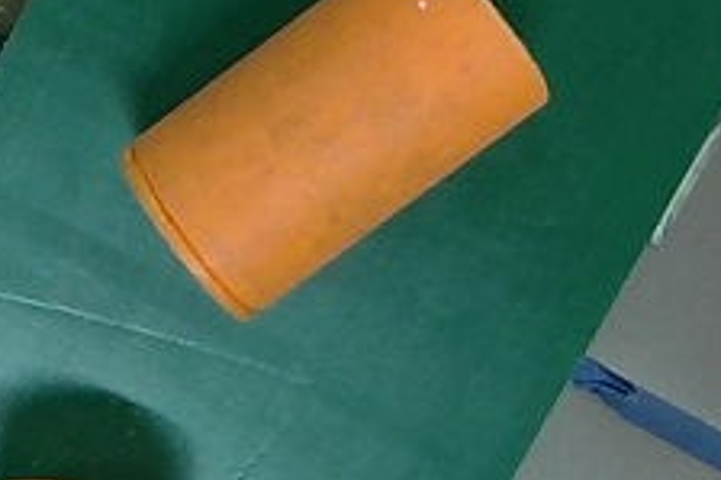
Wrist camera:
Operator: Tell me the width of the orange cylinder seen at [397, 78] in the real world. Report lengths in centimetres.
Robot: 4.6 cm
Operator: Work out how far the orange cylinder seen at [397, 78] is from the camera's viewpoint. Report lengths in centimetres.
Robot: 30.8 cm
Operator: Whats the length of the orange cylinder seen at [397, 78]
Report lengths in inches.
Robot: 3.3 in
